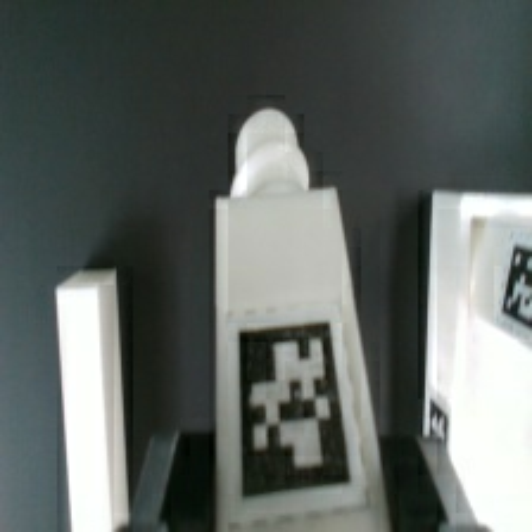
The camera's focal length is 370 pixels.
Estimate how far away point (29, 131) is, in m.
0.21
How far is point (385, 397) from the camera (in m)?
0.24
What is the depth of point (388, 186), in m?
0.23
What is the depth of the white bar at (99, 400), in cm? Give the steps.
Actual size ≈ 3.1 cm
Edges: (64, 402), (123, 399)
Apparent size = √((123 - 64)² + (402 - 399)²) = 59 px
Distance from the camera = focal length × actual size / apparent size = 370 × 3.1 / 59 = 19.4 cm
